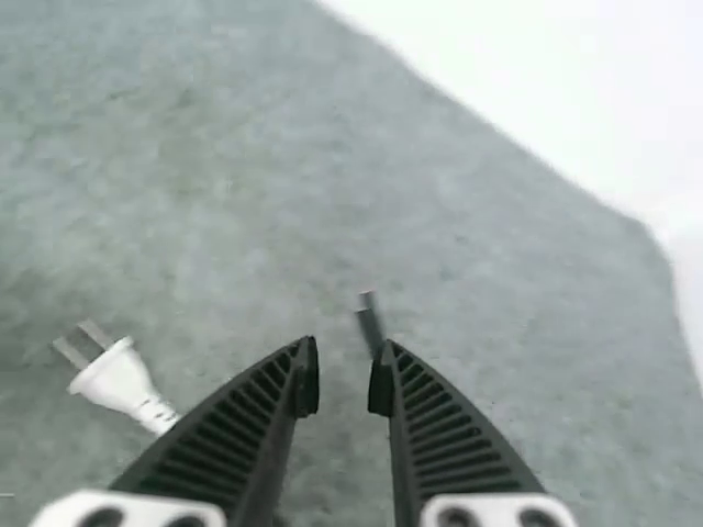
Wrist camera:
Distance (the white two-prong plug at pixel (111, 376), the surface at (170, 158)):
121 millimeters.
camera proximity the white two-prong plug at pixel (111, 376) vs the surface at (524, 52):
The white two-prong plug at pixel (111, 376).
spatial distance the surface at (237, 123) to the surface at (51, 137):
101 millimeters.
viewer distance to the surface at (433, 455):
89 millimeters.
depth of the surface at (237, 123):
297 millimeters.
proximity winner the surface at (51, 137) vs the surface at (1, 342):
The surface at (1, 342).
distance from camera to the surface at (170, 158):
259 millimeters.
